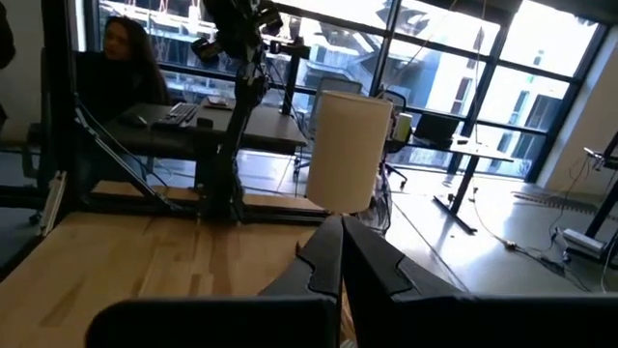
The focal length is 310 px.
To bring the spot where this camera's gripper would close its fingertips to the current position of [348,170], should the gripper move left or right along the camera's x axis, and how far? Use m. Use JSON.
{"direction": "right", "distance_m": 0.060}

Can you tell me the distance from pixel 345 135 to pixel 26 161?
6.282 feet

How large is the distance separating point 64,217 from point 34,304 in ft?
0.944

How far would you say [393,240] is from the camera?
8.879 feet

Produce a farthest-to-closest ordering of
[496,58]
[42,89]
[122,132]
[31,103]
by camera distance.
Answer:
[496,58]
[31,103]
[42,89]
[122,132]

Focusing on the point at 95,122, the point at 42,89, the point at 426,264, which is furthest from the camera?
the point at 426,264

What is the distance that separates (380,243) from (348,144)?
0.579 meters

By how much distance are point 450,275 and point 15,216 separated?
303.8cm

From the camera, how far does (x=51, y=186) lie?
730 mm

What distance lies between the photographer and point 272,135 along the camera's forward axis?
1262 millimetres

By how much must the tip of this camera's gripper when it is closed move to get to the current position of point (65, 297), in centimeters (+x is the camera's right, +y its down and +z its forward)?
(-45.6, 20.0, 44.2)

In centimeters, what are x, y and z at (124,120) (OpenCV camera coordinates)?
(-78.0, -22.0, 126.8)

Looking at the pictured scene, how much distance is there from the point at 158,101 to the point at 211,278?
1.318 meters

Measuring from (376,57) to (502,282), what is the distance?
2.776 m

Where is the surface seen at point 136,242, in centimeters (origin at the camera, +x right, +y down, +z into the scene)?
(-41.7, 15.8, 72.6)

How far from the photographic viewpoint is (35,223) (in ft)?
6.441

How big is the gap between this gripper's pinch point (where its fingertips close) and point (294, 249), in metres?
0.743

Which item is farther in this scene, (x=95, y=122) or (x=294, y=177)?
(x=294, y=177)

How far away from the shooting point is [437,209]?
3497 millimetres

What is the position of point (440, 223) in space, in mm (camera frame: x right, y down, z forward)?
(1280, 502, 3178)

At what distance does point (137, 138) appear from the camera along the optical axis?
45.29 inches

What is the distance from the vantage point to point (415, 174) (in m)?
4.453

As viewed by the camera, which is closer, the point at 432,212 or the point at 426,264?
the point at 426,264

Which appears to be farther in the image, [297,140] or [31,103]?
[31,103]

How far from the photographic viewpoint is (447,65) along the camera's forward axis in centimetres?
415.1

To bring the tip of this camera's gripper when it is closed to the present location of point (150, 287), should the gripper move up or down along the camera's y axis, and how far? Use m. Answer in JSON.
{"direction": "down", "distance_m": 0.204}

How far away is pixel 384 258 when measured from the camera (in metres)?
0.073
